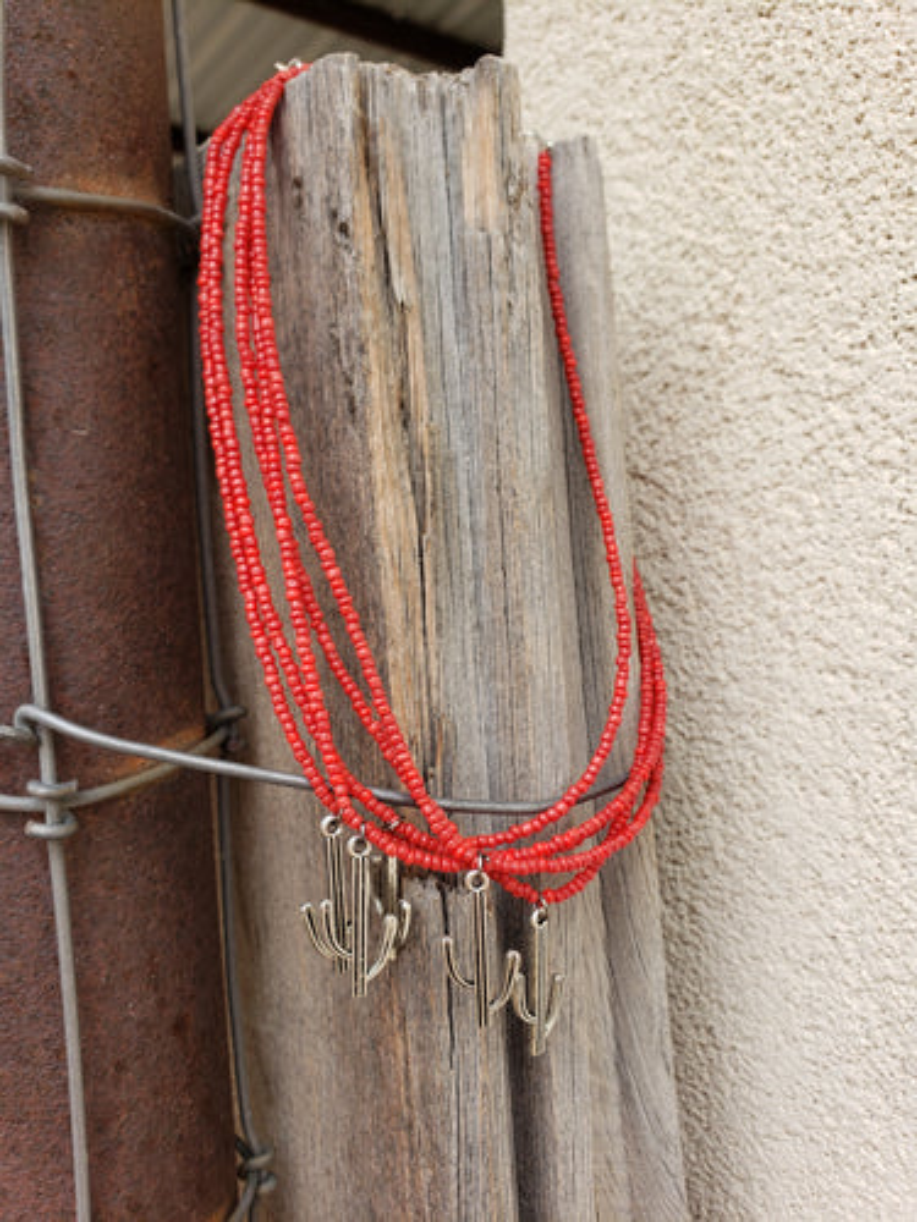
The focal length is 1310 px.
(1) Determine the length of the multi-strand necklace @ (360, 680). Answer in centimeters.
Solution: 18.5
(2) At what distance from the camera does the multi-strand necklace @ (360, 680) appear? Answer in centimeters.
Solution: 26.5
